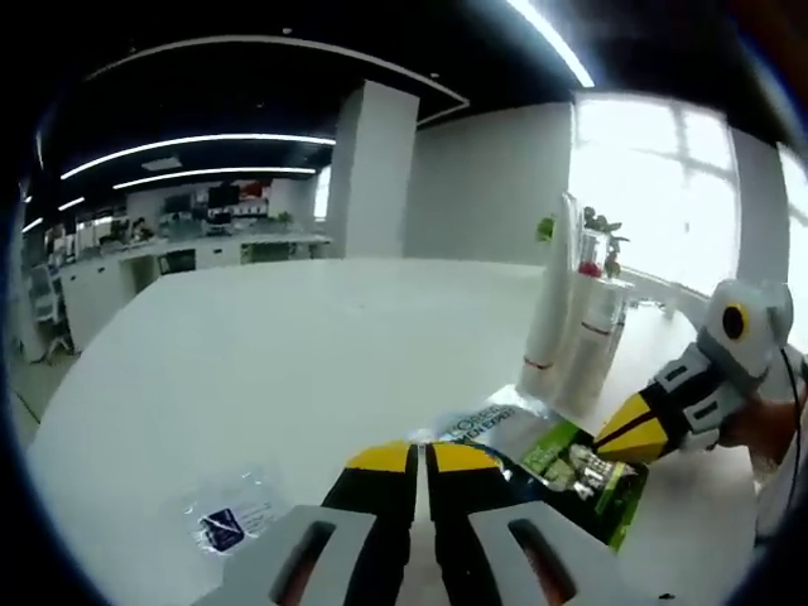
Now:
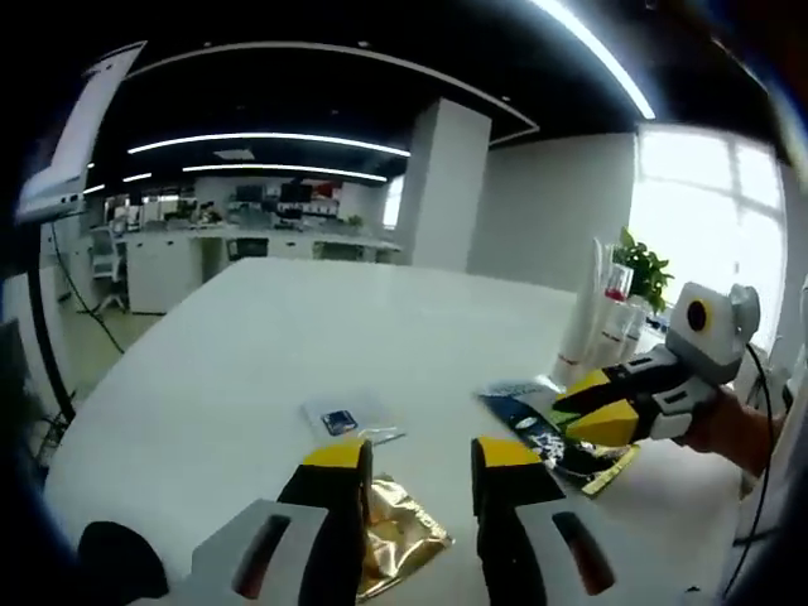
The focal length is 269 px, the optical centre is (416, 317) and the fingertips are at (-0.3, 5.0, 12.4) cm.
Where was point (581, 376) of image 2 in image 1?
[556, 382]
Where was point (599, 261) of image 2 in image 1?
[571, 228]
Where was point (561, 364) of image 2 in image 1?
[529, 370]
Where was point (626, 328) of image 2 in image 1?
[616, 316]
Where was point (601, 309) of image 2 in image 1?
[578, 292]
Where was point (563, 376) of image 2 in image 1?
[533, 385]
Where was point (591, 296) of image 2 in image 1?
[564, 275]
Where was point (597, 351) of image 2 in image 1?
[578, 349]
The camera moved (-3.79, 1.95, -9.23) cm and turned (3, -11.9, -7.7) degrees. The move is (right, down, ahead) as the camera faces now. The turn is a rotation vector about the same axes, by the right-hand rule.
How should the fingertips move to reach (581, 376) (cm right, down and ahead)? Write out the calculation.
Same point in image 1: (556, 382)
Lens distortion: significant, but it mostly cancels in the depth
With the camera's turn undone = (556, 382) rotated by (-3, 11.9, 7.7) degrees = (627, 433)
Shift in y = 433 - 376 = 57 px
Pixels from centre = 433 - 317 = 116 px
Depth = (focal length × move down - pixels from centre × move ahead) / shift = (269 × 1.95 - 116 × (-9.23)) / 57 = (524.55 - (-1070.68)) / 57 = 1595.23 / 57 = 28.0 cm
Right of the camera ≈ 20.3 cm
Down from the camera ≈ 7.3 cm
From the fingertips = (right, down, depth) - fingertips = (20.3, 7.3, 28.0) - (-0.3, 5.0, 12.4) = (20.6, 2.3, 15.6) cm
Between the fingers? no
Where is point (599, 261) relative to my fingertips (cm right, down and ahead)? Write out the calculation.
Same point in image 1: (571, 228)
Lens distortion: too large to triangulate
Estimated depth ≈ 24.9 cm
Right of the camera ≈ 20.8 cm
Down from the camera ≈ -6.3 cm
From the fingertips = (right, down, depth) - fingertips = (20.8, -6.3, 24.9) - (-0.3, 5.0, 12.4) = (21.1, -11.3, 12.5) cm
Between the fingers? no
